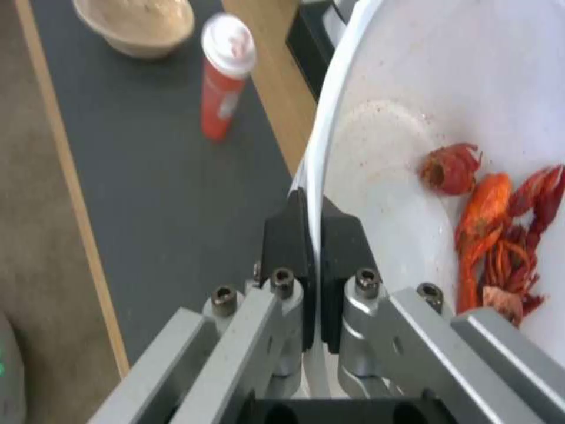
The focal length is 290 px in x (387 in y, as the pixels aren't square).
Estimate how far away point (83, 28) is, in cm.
58.5
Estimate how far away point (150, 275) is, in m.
0.505
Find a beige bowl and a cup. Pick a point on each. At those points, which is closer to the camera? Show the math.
Beige bowl: at (142, 28), depth ≈ 62.2 cm
Cup: at (228, 46), depth ≈ 46.7 cm
Compare the depths: 46.7 < 62.2
Closer: cup
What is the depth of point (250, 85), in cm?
70.1
